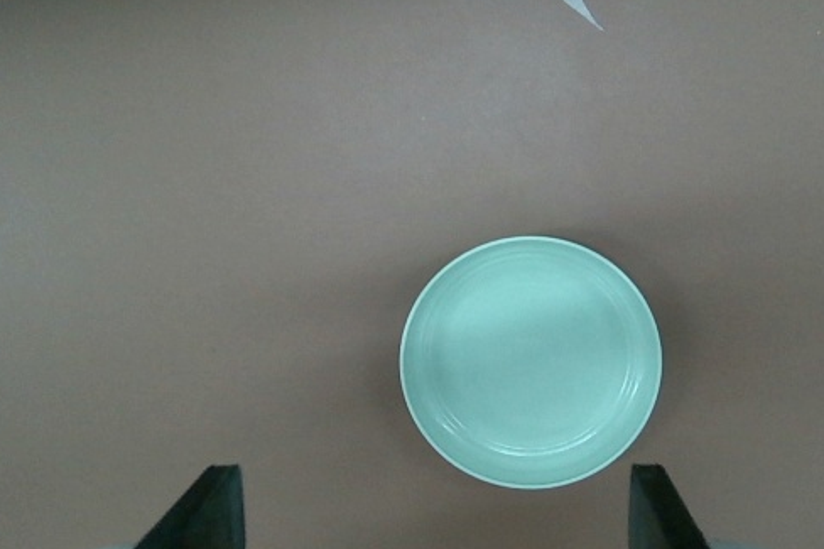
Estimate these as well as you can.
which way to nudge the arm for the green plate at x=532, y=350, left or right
Right for the green plate.
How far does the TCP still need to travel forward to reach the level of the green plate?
Approx. 13.7 inches.
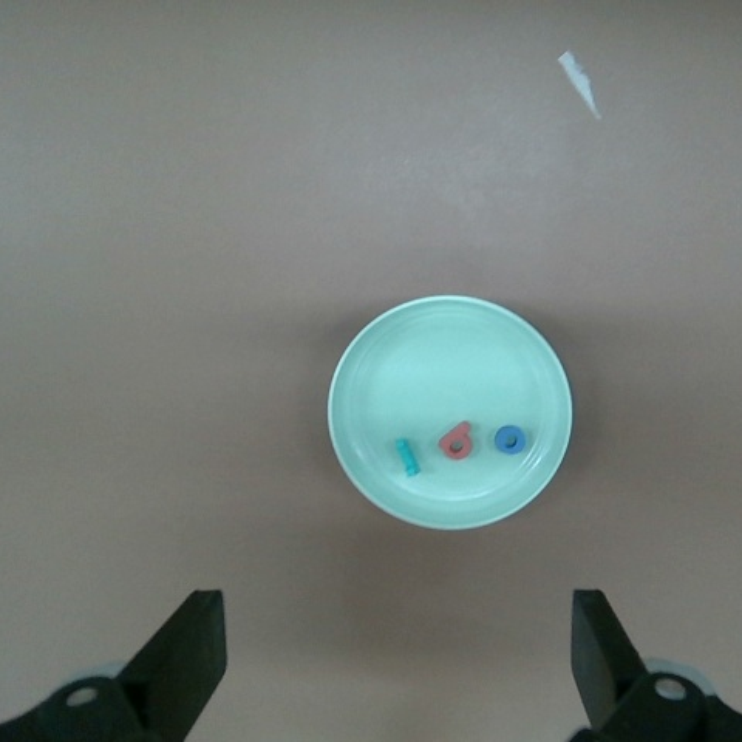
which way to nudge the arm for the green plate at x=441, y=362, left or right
Right for the green plate.
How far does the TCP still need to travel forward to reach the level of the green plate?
Approx. 13.4 inches.
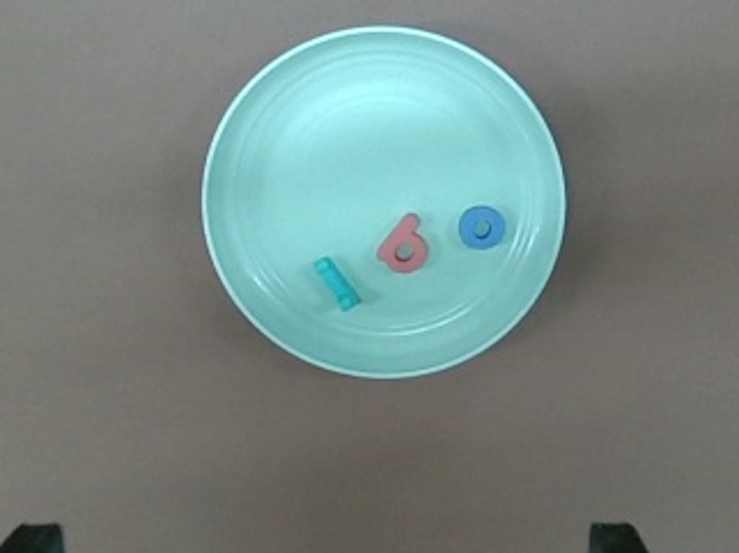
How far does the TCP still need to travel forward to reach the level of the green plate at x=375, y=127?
Approx. 13.4 inches.
